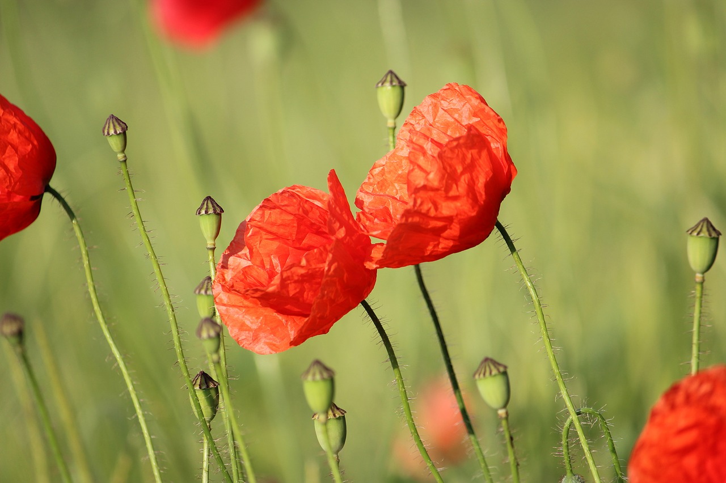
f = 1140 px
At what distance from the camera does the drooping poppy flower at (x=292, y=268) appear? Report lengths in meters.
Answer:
0.347 m
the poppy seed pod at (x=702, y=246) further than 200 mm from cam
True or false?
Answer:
True
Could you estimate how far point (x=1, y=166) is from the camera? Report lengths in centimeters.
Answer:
36.6 cm
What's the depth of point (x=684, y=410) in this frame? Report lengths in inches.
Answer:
11.9 in
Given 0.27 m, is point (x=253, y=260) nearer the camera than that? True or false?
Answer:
False
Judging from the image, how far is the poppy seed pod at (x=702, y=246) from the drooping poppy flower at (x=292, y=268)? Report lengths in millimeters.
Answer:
133 mm
